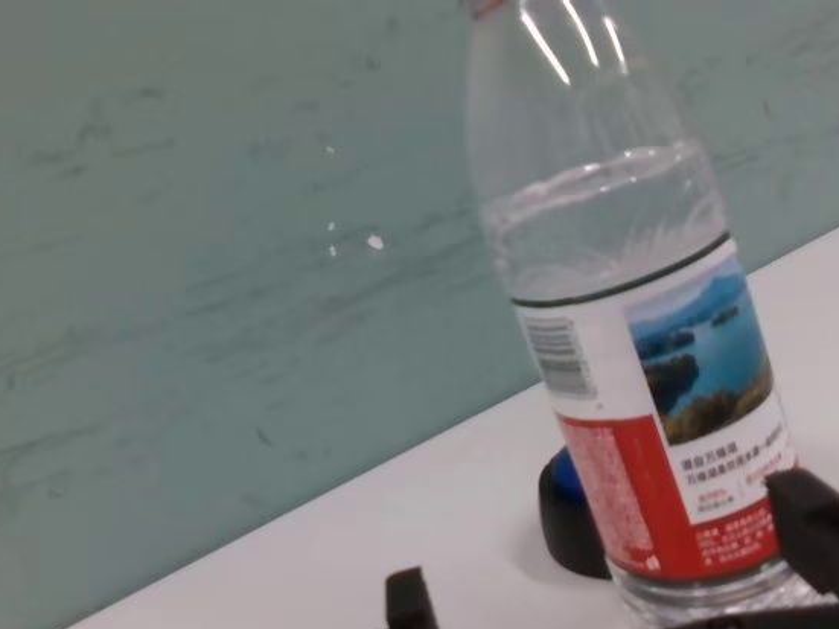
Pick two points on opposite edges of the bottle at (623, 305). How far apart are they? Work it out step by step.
True span: about 5.9 cm
Endpoints: (526, 334), (741, 271)
Apparent span = sqrt((741 - 526)^2 + (334 - 271)^2) = 224 px
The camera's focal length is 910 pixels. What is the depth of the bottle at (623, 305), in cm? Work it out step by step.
Distance from the camera = focal length * true span / apparent span = 910 * 5.9 / 224 = 24.0 cm
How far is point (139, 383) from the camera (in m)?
0.491
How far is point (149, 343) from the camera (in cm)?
49.0
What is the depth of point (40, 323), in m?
0.468
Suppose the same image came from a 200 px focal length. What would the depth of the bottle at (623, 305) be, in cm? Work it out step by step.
Distance from the camera = focal length * true span / apparent span = 200 * 5.9 / 224 = 5.3 cm
